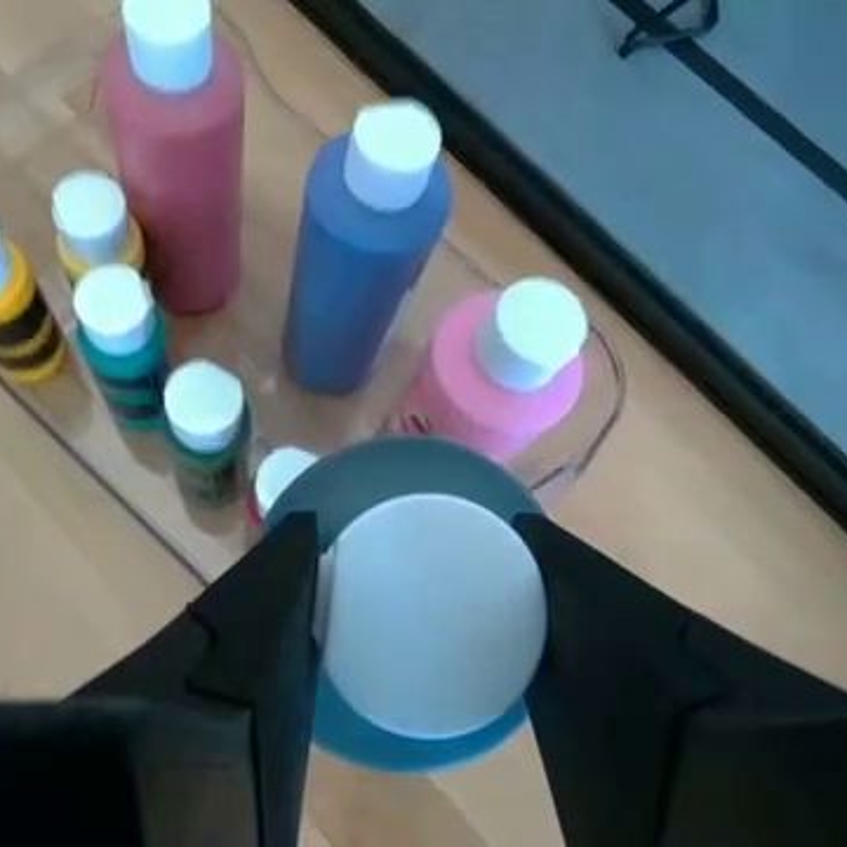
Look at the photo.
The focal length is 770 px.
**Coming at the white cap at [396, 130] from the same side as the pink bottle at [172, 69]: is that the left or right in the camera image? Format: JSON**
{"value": "left"}

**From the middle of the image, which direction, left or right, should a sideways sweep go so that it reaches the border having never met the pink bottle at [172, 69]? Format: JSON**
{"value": "right"}

